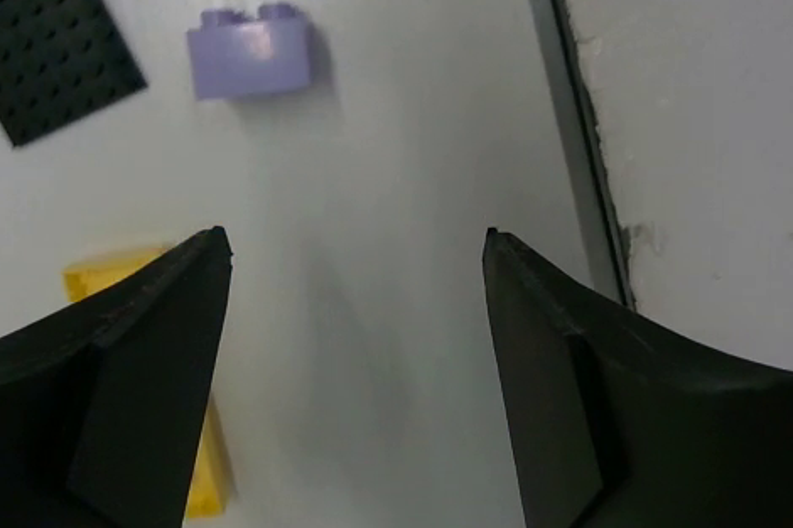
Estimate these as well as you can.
the lavender brick at <253, 54> ahead of fingertips along the gripper's axis	5.5 cm
Euclidean distance to the black plate at <41, 43> from fingertips	12.7 cm
the lavender brick at <253, 54> left-right offset from the gripper axis	Left 2.8 cm
